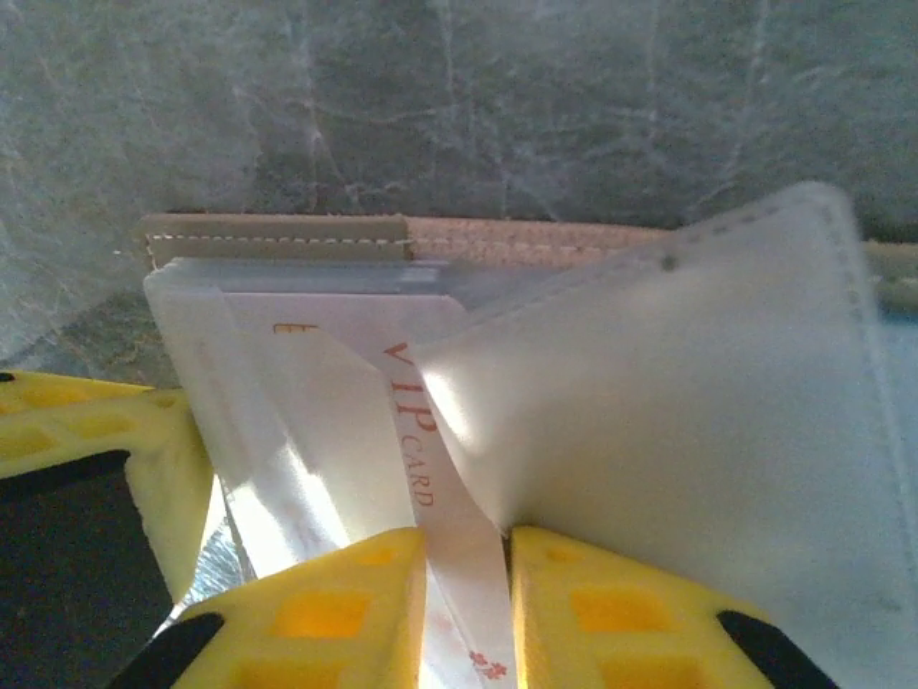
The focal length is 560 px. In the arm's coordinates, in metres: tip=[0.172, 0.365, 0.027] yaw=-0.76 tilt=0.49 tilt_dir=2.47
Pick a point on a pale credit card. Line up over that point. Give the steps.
Pale credit card: at (409, 416)
Spot straight below the gripper: (474, 539)
Error right in the image ~ -0.011 m
Error up in the image ~ 0.023 m
Image right, in the arm's axes = (cos(yaw), sin(yaw)) = (cos(-0.76), sin(-0.76)) = (0.725, -0.689)
Image up, in the arm's axes = (-sin(yaw), cos(yaw)) = (0.689, 0.725)
Move = error right * image right + error up * image up = -0.011 * (0.725, -0.689) + 0.023 * (0.689, 0.725) = (0.008, 0.024) m
New position = tip + move = (0.172, 0.365) + (0.008, 0.024) = (0.180, 0.389) m
Distance to move = sqrt(0.008**2 + 0.024**2) = 0.025 m
Lined up before moving (within 0.02 m)? 0.025 >= 0.02, so no
